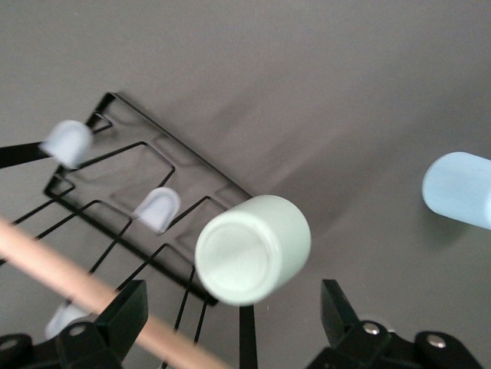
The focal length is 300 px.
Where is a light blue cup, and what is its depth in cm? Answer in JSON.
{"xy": [459, 189], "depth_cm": 29.4}
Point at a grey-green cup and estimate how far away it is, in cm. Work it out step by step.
Location: (253, 249)
Edges: (225, 212), (279, 287)
Size in the image = √((279 - 225)² + (287 - 212)²) = 92 px
True size ≈ 5.4 cm
Depth = focal length × true size / size in the image = 300 × 5.4 / 92 = 17.6 cm
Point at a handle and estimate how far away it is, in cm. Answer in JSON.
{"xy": [92, 297], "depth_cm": 15.6}
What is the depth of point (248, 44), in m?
0.298
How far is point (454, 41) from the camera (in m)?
0.308
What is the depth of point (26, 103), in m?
0.299
